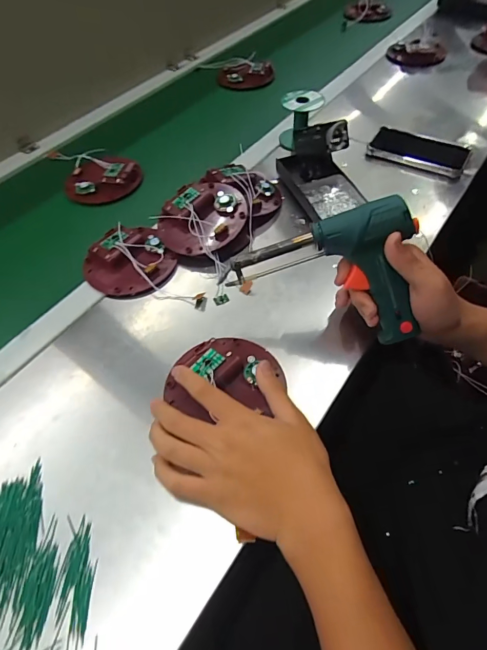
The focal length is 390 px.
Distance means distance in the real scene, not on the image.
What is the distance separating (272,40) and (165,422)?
103.1 centimetres

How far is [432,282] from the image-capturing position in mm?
351

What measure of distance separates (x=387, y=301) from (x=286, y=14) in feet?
3.455

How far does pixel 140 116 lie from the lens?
81.8cm

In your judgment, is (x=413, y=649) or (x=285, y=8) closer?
(x=413, y=649)

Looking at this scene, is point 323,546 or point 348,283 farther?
point 348,283

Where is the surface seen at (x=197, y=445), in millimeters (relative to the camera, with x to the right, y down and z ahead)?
(-39, 103, 330)

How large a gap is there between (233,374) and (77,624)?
23.2 cm

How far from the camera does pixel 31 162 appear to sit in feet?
2.208

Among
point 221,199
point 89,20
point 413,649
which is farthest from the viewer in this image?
point 89,20

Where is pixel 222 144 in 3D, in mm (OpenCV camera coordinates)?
(-47, -400, 859)

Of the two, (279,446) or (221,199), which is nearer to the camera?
(279,446)

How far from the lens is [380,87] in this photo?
0.879m

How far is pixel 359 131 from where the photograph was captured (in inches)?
35.63

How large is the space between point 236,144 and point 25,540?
0.822 meters

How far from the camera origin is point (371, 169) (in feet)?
2.129

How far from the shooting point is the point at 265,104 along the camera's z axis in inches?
33.34

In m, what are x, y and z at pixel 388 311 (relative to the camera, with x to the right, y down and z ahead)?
(0.147, -0.013, 0.392)

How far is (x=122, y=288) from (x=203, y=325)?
111 mm

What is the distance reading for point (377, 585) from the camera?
272 mm

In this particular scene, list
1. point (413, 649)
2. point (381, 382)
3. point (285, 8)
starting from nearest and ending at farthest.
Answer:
point (413, 649) → point (381, 382) → point (285, 8)

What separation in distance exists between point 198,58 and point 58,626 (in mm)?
1052

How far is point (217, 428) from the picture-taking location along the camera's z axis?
0.332m
